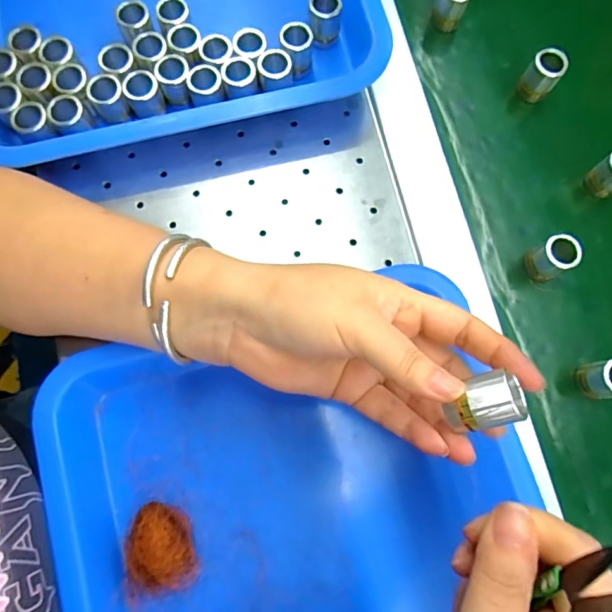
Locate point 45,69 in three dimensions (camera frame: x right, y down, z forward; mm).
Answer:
(-173, -157, 312)

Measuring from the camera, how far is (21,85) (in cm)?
31.4

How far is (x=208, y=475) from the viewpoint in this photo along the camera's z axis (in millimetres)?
282

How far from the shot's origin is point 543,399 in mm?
308

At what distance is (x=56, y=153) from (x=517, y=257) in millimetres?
317

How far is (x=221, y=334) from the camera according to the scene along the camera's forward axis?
223mm

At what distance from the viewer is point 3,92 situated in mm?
311

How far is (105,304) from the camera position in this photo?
0.241 m

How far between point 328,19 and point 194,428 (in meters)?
0.292

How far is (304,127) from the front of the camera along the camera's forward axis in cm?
34.4

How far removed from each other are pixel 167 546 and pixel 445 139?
1.058 ft

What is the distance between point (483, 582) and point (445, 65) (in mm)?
348

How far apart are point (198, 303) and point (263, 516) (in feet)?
0.460

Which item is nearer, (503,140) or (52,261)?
(52,261)

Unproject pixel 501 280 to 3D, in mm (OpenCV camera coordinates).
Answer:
(135, -18, 324)

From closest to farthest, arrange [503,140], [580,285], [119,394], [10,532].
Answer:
1. [10,532]
2. [119,394]
3. [580,285]
4. [503,140]

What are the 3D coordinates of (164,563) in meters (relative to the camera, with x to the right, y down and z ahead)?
(-0.076, 0.139, 0.252)

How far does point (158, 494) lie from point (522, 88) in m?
0.377

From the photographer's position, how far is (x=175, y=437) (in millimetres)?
287

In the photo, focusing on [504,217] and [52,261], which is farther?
[504,217]

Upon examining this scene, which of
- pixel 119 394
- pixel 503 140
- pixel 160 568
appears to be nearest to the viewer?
pixel 160 568

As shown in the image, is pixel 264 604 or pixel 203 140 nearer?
pixel 264 604

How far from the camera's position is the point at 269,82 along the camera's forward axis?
31.6cm
